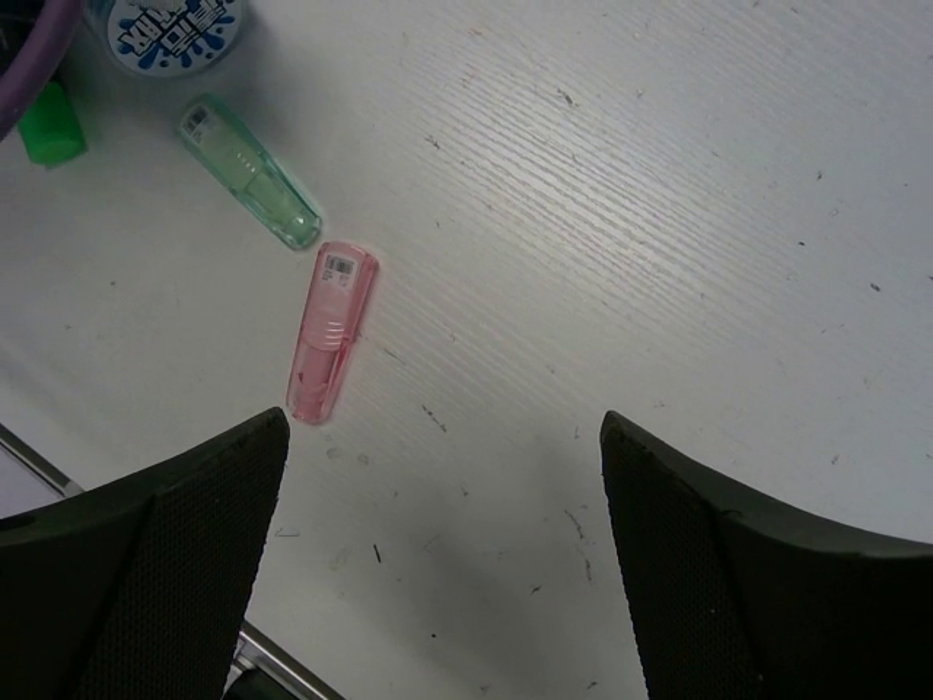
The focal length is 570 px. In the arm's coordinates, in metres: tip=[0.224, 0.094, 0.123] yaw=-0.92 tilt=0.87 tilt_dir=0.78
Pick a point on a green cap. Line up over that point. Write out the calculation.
Green cap: at (50, 130)
Going straight down, the gripper lands at: (490, 387)
Offset right in the picture ~ -0.212 m
Offset up in the picture ~ 0.120 m
Picture right, in the arm's axes = (cos(yaw), sin(yaw)) = (cos(-0.92), sin(-0.92)) = (0.606, -0.796)
Picture up, in the arm's axes = (-sin(yaw), cos(yaw)) = (0.796, 0.606)
Move = offset right * picture right + offset up * picture up = -0.212 * (0.606, -0.796) + 0.120 * (0.796, 0.606) = (-0.033, 0.241) m
Goal = tip + move = (0.224, 0.094) + (-0.033, 0.241) = (0.191, 0.335) m
Length of the move = sqrt((-0.033)**2 + 0.241**2) = 0.243 m
Lined up already (within 0.02 m)? 0.243 >= 0.02, so no
